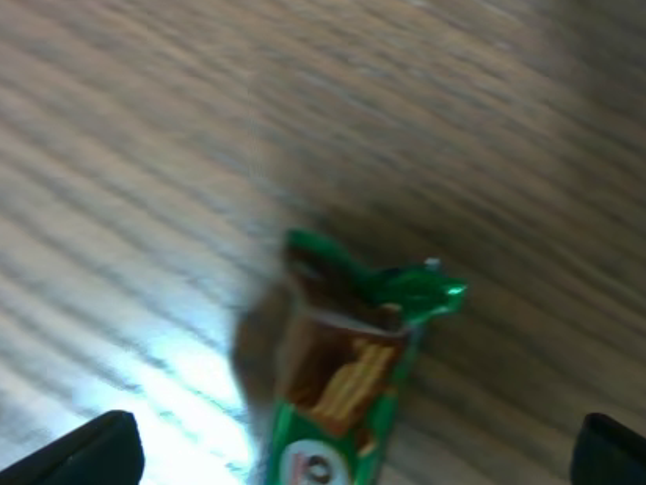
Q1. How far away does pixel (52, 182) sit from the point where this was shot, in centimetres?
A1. 13.0 centimetres

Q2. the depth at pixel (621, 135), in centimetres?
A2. 11.4 centimetres

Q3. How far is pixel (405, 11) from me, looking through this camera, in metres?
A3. 0.120 metres

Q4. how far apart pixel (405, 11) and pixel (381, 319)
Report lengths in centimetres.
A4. 7.2 centimetres

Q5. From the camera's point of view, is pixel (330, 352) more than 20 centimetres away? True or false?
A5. False

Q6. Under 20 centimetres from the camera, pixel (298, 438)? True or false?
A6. True

